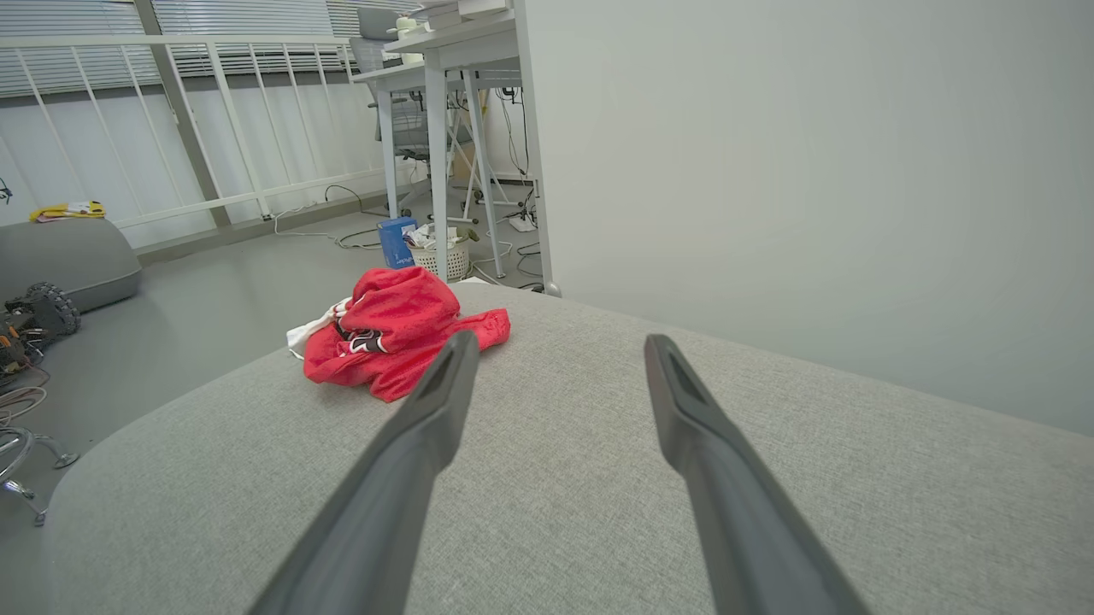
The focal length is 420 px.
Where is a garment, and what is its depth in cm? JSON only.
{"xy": [389, 333], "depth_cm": 35.5}
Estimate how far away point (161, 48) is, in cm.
209.2
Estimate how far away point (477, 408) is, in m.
0.335
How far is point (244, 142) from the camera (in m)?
2.513
